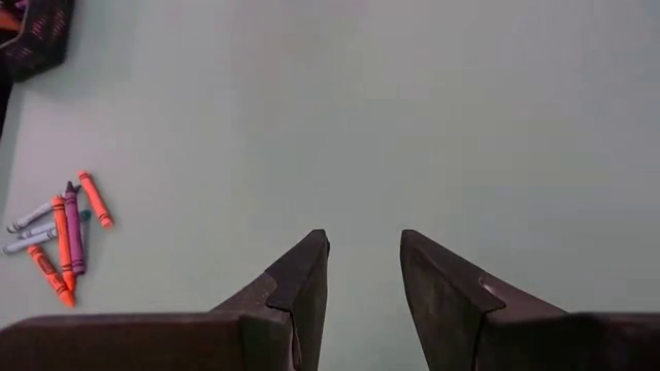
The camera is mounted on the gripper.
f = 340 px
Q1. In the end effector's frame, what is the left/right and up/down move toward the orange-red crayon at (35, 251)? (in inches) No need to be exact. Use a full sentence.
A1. The alignment correction needed for the orange-red crayon at (35, 251) in the gripper's frame is 12 inches left and 5 inches down.

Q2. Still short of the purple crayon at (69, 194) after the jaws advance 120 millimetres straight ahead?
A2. Yes

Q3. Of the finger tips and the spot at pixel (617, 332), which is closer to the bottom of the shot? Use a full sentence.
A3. The spot at pixel (617, 332) is nearer the bottom of the shot than the finger tips.

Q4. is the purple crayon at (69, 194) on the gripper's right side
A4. No

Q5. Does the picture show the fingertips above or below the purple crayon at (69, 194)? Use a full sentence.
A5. In the picture, the fingertips are below the purple crayon at (69, 194).

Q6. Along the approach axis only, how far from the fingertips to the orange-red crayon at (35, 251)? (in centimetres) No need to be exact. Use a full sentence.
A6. The gripper's remaining advance to be level with the orange-red crayon at (35, 251) is 19 centimetres.

